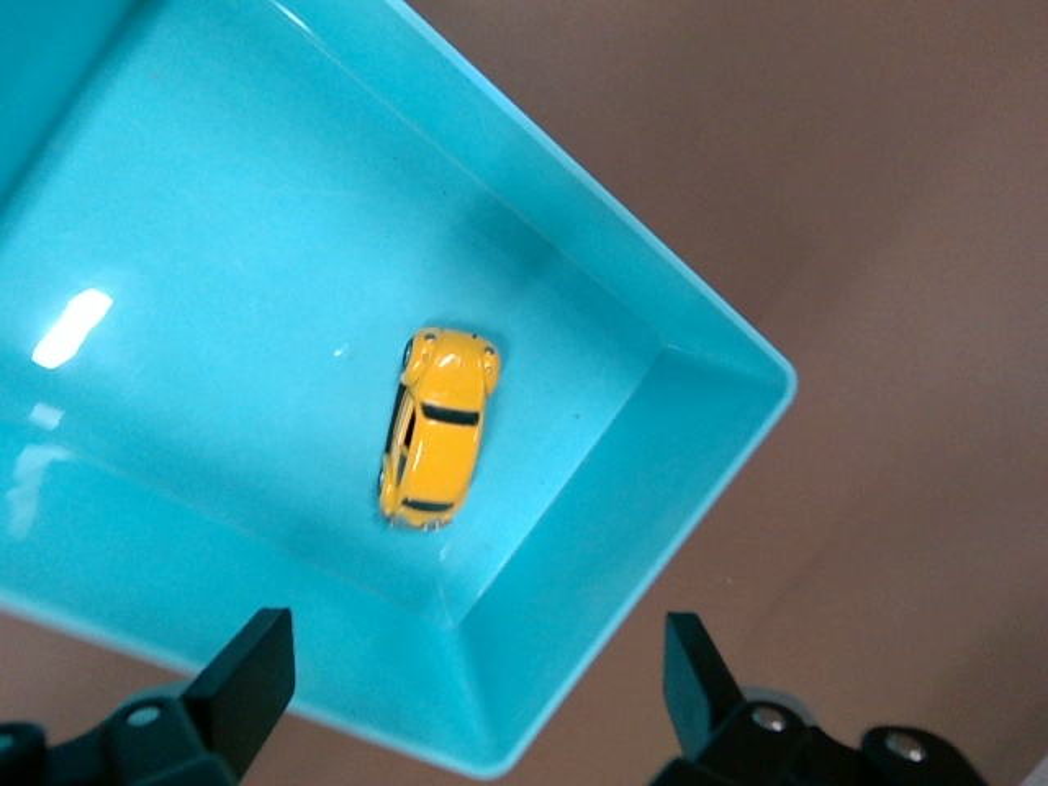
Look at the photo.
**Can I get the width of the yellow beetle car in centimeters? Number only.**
4.7

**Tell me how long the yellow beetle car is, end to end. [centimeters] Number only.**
11.0

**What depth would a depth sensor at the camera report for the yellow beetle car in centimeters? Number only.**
31.8

